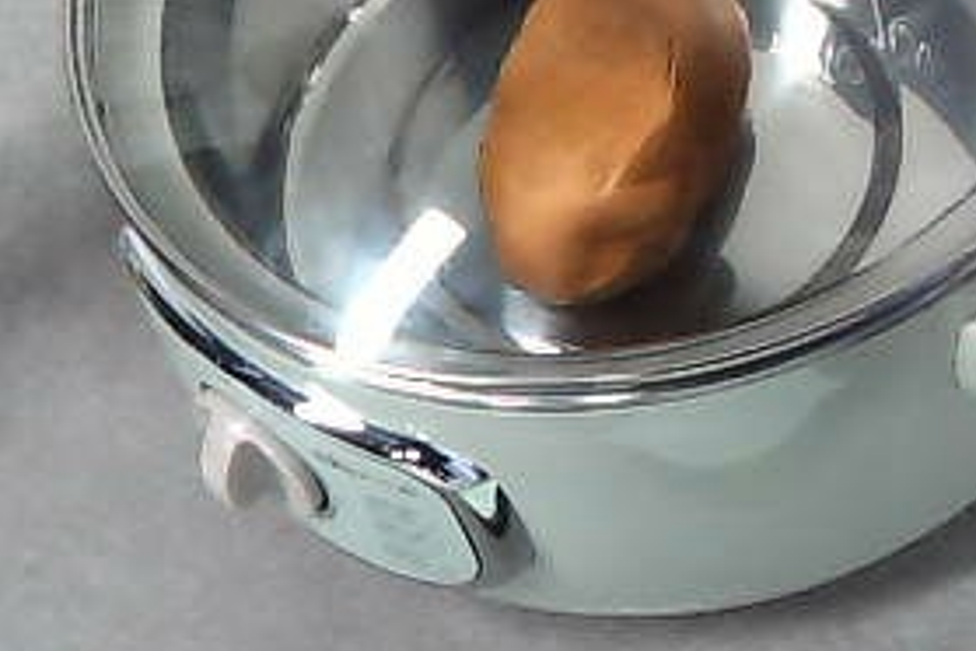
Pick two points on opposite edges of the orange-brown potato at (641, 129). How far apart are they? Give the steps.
True size ≈ 6.1 cm
Endpoints: (493, 97), (736, 151)
Size in the image = √((736 - 493)² + (151 - 97)²) = 249 px
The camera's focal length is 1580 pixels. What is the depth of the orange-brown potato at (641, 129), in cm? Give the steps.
Depth = focal length · true size / size in the image = 1580 · 6.1 / 249 = 38.7 cm
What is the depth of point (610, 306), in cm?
39.5
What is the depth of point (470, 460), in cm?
32.1
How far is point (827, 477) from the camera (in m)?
0.326
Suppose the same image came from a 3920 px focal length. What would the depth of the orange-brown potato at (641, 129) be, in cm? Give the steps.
Depth = focal length · true size / size in the image = 3920 · 6.1 / 249 = 96.0 cm
